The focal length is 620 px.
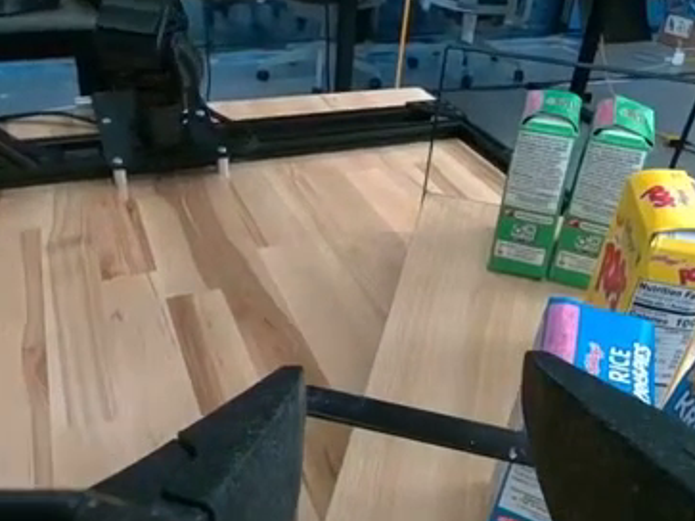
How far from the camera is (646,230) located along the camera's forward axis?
0.30 m

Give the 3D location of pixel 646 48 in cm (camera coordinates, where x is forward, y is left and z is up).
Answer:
(474.9, -230.6, 163.1)

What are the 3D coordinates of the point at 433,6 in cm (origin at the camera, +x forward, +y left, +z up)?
(362.4, -50.4, 147.6)

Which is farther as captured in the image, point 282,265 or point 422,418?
point 282,265

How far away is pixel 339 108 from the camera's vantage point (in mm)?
854

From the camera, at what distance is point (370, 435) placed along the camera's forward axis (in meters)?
0.34

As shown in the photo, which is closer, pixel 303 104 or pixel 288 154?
pixel 288 154

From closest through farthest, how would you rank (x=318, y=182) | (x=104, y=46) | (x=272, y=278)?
(x=272, y=278) < (x=104, y=46) < (x=318, y=182)

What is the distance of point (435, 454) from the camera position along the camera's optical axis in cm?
33.0

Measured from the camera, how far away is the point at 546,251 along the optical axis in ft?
1.48

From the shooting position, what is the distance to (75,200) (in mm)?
617

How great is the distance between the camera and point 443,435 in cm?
17.0

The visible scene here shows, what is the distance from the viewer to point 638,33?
4.83 meters

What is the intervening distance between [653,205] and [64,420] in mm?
365

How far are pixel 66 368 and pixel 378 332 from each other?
22.4 centimetres

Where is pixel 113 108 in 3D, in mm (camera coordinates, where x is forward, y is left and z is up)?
(725, 270, 176)

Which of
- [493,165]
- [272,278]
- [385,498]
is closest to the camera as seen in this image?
[385,498]

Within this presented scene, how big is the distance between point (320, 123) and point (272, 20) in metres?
3.41

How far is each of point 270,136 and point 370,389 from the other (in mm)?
447

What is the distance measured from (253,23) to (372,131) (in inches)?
134.87

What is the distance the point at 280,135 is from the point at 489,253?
346mm

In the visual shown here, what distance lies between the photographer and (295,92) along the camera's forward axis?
327.1cm

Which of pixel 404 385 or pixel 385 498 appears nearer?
pixel 385 498
